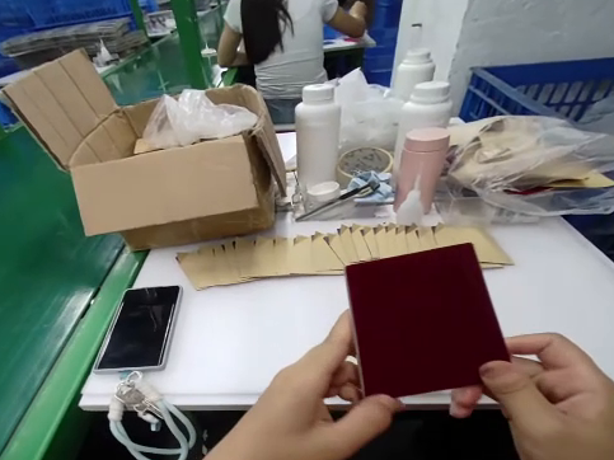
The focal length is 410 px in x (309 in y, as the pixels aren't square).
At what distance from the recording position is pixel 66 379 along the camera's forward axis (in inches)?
14.03

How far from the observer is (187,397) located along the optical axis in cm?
34.0

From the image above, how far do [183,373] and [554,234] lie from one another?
0.526 metres

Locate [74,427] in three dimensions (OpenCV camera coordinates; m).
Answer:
(-0.228, 0.252, 0.326)

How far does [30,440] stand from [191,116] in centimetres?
59.0

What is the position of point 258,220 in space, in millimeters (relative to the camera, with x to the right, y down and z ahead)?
(-70, -15, 588)

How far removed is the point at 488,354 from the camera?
23.5 cm

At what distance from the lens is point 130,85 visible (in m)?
2.475

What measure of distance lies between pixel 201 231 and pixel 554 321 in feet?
1.435

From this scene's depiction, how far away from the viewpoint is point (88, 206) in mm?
483

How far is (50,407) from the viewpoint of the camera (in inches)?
12.82

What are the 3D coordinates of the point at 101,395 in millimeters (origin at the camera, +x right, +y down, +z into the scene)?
(-201, 210, 340)

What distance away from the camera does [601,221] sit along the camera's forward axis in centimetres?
76.2

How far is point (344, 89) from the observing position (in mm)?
809

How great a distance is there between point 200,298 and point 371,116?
0.506m

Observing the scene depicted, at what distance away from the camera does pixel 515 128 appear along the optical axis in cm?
72.0

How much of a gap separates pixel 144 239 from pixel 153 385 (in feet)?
1.036
